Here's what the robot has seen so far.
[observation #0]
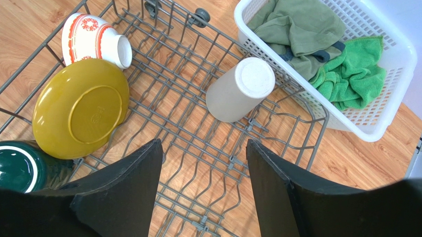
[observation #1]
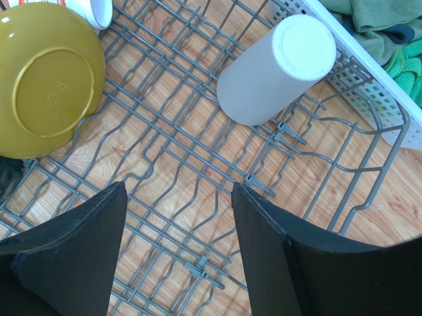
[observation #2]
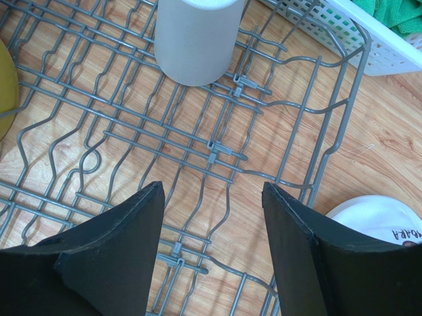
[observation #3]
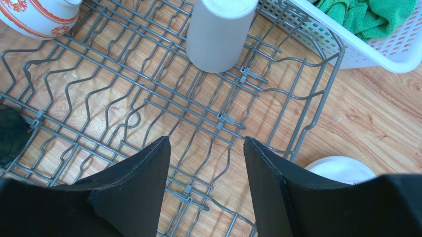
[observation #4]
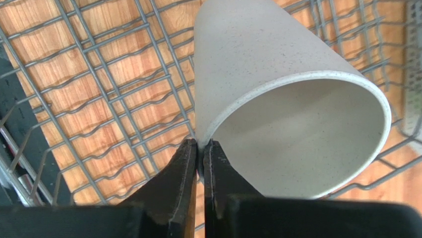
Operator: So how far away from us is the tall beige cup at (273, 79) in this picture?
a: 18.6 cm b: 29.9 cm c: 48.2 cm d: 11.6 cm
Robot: d
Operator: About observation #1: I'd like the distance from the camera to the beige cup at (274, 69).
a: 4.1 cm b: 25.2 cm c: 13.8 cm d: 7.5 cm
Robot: b
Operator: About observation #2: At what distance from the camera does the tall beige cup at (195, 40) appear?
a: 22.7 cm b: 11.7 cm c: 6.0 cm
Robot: a
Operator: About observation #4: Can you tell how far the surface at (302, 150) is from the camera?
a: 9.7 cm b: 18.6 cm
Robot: b
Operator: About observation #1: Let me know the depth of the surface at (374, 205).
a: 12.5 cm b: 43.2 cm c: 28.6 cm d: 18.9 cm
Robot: b
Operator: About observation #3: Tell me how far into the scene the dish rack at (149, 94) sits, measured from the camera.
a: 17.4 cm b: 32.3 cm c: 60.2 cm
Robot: b
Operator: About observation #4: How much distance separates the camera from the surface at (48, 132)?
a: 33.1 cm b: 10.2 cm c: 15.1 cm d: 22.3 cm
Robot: a
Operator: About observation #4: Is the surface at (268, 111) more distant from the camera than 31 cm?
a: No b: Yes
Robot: a
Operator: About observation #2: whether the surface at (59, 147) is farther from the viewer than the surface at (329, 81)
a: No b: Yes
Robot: a
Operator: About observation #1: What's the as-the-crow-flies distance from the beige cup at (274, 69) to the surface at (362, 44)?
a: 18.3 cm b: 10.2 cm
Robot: a
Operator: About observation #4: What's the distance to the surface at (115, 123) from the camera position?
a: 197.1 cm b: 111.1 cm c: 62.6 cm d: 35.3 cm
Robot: d
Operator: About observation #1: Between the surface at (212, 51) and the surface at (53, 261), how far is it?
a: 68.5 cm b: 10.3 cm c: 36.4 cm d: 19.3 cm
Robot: c
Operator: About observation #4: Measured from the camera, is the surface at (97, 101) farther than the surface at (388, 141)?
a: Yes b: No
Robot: b
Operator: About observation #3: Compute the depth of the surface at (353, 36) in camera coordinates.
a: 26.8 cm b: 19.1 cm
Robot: a
